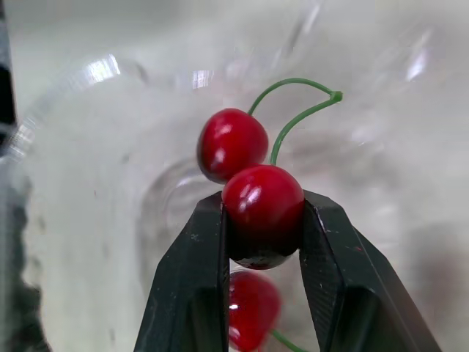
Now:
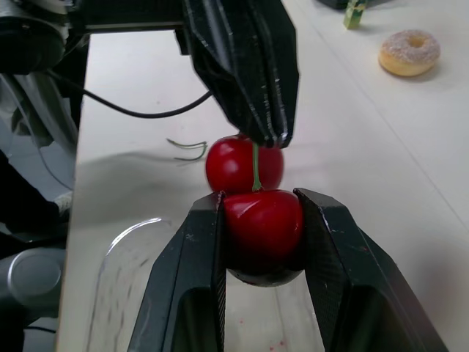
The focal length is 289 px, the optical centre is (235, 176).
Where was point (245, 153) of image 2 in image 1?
moved
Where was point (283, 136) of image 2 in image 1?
moved
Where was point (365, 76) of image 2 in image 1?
out of view
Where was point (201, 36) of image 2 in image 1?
moved
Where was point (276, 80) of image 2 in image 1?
moved
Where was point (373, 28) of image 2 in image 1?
out of view
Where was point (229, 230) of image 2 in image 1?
on the gripper
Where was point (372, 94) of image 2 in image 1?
out of view
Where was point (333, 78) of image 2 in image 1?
out of view
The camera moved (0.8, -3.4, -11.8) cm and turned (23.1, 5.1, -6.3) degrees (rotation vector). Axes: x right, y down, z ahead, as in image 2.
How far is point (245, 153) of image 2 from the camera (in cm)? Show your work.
Match in image 1: it moved, so can't triangulate
Depth: about 10.0 cm
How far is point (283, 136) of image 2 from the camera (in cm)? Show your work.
Match in image 1: it moved, so can't triangulate
Depth: about 7.3 cm
